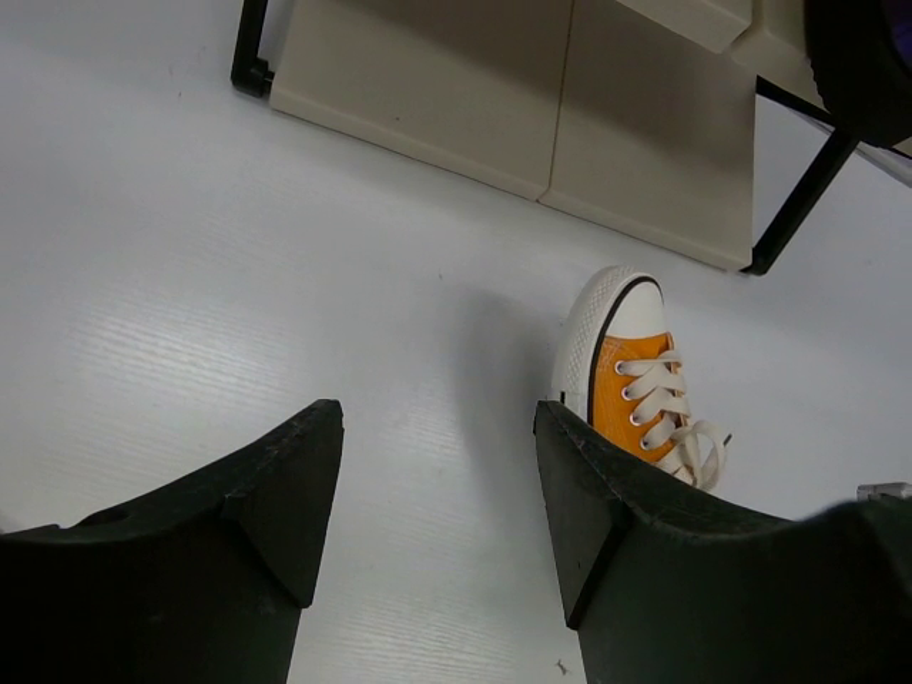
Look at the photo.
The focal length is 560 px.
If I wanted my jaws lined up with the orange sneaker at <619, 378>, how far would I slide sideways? Right by 103 mm.
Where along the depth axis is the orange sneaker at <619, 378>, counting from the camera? 338 mm.
